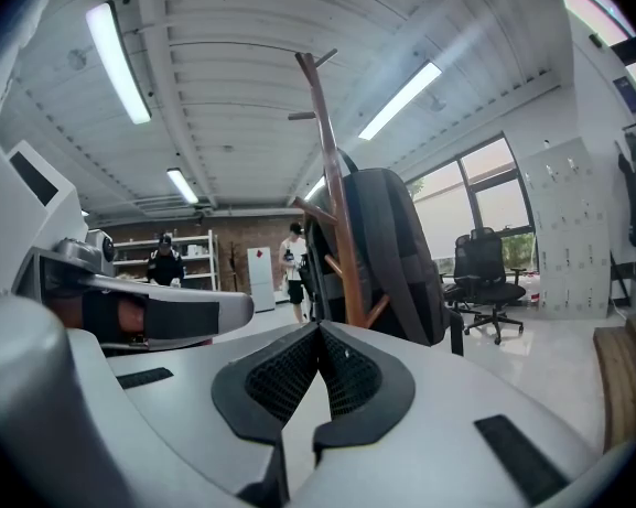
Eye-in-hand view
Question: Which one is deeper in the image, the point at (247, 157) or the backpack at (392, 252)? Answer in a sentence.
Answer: My answer is the point at (247, 157).

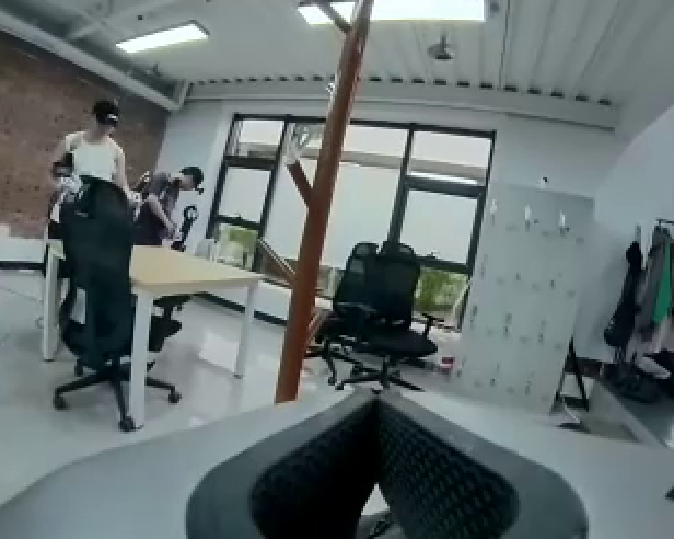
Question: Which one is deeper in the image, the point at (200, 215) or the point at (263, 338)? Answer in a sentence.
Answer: My answer is the point at (200, 215).

